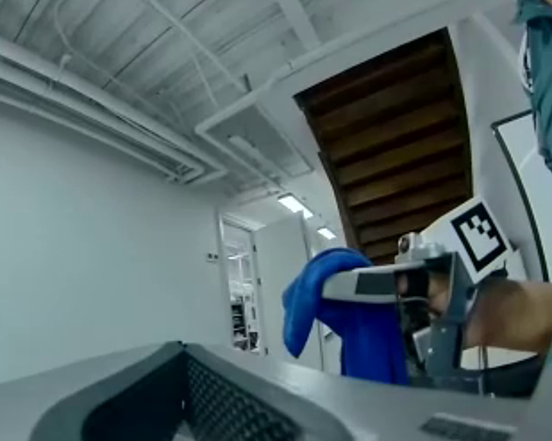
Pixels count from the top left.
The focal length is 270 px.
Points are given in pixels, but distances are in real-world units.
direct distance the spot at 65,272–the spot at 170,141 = 1.18 meters
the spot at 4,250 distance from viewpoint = 0.91 meters
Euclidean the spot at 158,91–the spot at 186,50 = 0.41 meters
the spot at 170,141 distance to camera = 1.83 meters
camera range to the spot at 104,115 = 1.40 meters
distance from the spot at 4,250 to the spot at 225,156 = 2.18 meters
